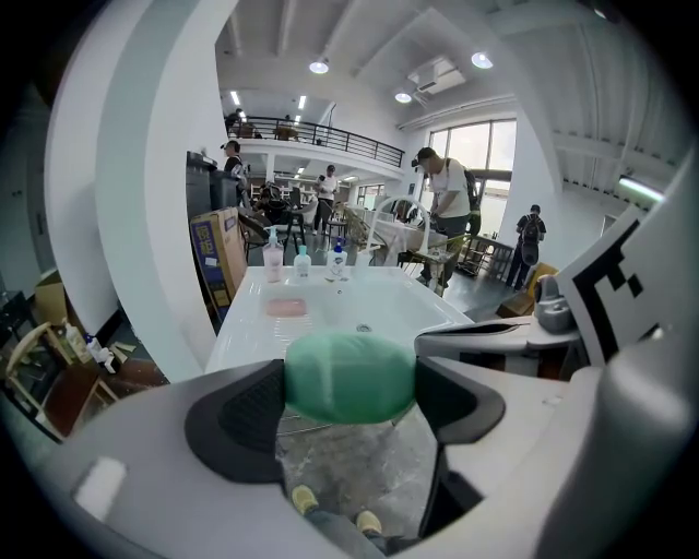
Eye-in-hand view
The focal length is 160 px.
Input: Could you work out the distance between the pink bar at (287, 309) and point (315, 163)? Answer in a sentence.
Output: The actual distance between the pink bar at (287, 309) and point (315, 163) is close to 6263 mm.
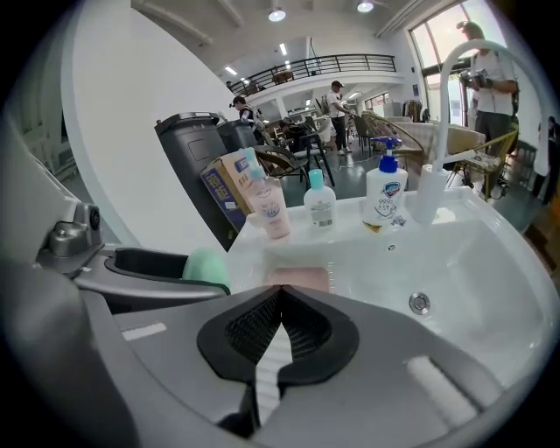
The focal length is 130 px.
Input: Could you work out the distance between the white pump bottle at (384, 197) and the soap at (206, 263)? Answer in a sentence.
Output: The actual distance between the white pump bottle at (384, 197) and the soap at (206, 263) is close to 286 mm.
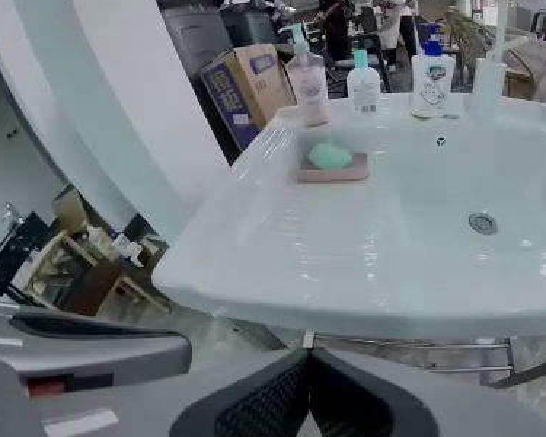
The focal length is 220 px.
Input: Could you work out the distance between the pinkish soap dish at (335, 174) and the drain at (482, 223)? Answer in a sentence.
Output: The actual distance between the pinkish soap dish at (335, 174) and the drain at (482, 223) is close to 318 mm.
